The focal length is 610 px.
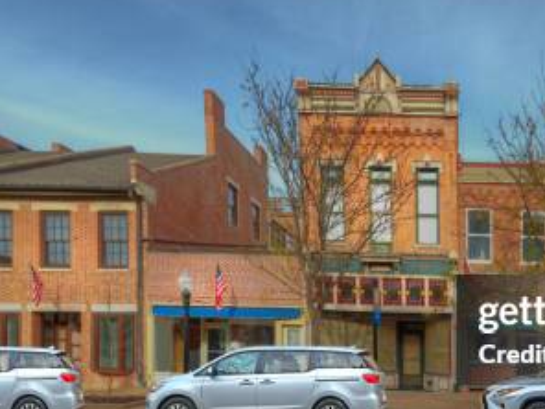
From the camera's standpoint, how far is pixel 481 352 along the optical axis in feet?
55.9

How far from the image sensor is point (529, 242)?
664 inches

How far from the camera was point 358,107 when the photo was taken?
1748 centimetres

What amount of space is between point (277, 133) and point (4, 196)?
28.0 feet

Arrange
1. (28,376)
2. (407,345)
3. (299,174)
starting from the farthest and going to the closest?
(407,345), (299,174), (28,376)

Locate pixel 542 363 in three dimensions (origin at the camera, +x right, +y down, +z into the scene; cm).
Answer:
(783, 463, 1683)

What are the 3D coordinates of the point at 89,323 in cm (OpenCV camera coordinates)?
(-502, 332, 1791)

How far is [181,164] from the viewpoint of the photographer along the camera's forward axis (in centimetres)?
2064

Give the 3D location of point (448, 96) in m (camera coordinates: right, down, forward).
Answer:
(5.21, -3.19, 17.51)

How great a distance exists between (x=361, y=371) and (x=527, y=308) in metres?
7.35

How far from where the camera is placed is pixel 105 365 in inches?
701

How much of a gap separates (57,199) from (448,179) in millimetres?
11185

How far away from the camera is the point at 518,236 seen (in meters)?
17.2

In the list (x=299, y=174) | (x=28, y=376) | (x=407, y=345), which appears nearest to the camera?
(x=28, y=376)

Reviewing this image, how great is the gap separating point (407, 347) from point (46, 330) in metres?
10.2

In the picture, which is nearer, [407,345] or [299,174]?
[299,174]

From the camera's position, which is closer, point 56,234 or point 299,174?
point 299,174

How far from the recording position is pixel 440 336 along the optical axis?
1712cm

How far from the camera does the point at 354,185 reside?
52.2 feet

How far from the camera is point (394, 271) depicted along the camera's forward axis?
17116mm

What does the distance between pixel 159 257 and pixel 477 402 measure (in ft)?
31.2

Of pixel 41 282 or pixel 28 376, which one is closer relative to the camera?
pixel 28 376

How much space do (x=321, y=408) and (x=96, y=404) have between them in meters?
6.30
